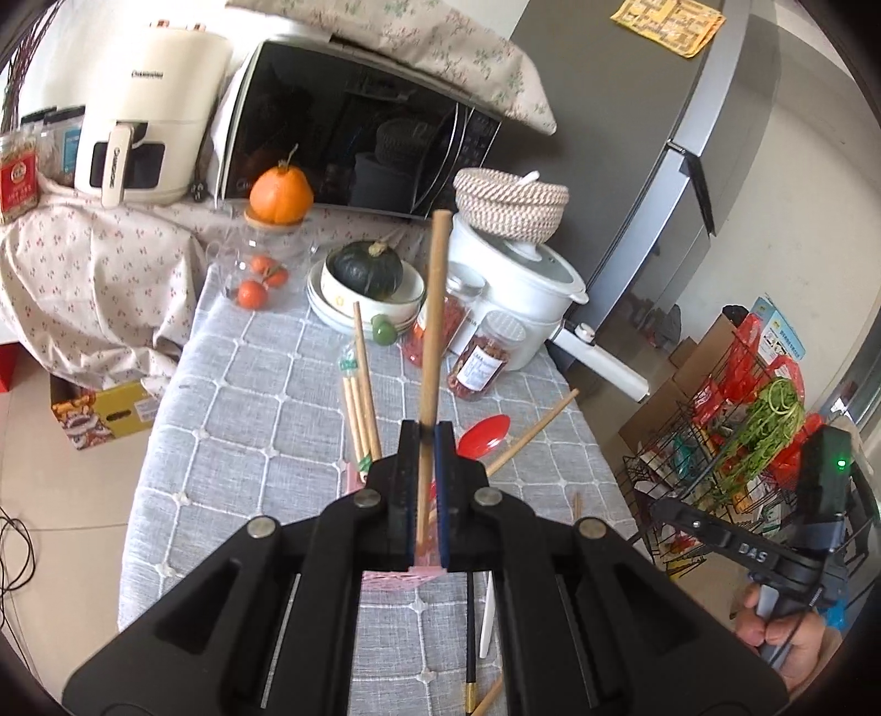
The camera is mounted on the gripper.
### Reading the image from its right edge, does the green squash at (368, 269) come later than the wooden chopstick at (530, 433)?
Yes.

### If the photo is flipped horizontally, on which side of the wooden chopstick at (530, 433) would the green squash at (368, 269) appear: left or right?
Right.

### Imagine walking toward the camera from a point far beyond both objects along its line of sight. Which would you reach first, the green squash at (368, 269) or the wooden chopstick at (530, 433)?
The green squash.

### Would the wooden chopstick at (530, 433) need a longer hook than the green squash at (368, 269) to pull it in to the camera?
No.

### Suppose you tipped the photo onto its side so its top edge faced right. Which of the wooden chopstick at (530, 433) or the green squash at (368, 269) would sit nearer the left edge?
The wooden chopstick.

